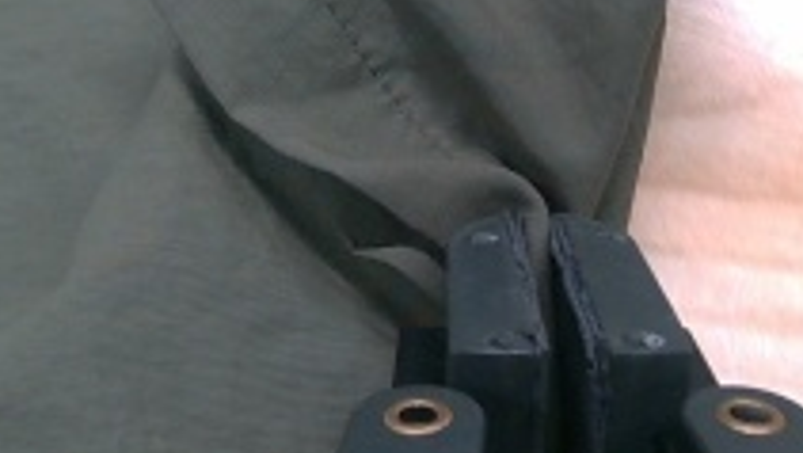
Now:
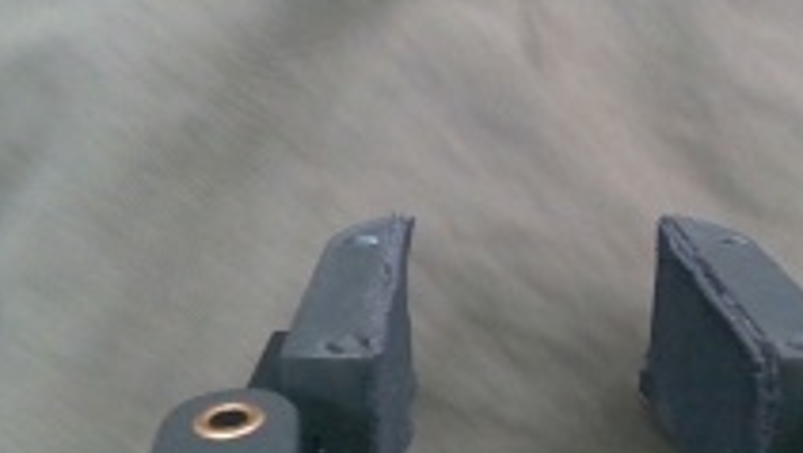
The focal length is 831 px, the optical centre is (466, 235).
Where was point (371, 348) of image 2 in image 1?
moved
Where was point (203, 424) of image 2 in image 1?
on the gripper
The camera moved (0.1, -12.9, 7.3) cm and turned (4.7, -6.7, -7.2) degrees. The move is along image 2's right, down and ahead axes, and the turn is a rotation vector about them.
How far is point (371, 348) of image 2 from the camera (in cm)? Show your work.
Same point in image 1: it moved, so can't triangulate
Estimated depth ≈ 7.5 cm
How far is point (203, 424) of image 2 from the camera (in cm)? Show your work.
Same point in image 1: it moves with the camera, so can't triangulate
Estimated depth ≈ 7.0 cm
